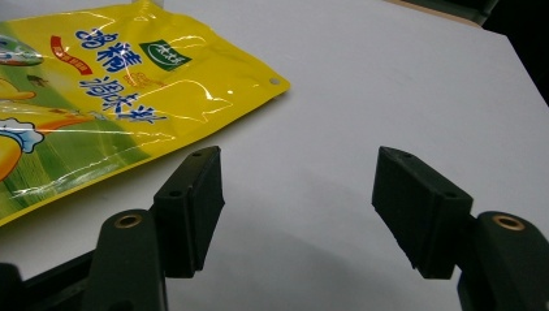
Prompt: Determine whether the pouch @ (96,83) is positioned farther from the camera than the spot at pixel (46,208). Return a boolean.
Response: True

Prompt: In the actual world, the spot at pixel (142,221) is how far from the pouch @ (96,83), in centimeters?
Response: 12.5 centimeters

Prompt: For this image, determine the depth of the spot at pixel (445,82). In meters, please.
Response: 0.226 meters

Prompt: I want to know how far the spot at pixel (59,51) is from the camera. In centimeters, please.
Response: 16.5 centimeters

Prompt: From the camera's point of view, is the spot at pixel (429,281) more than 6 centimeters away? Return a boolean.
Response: True

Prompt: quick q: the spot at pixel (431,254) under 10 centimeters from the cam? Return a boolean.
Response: True

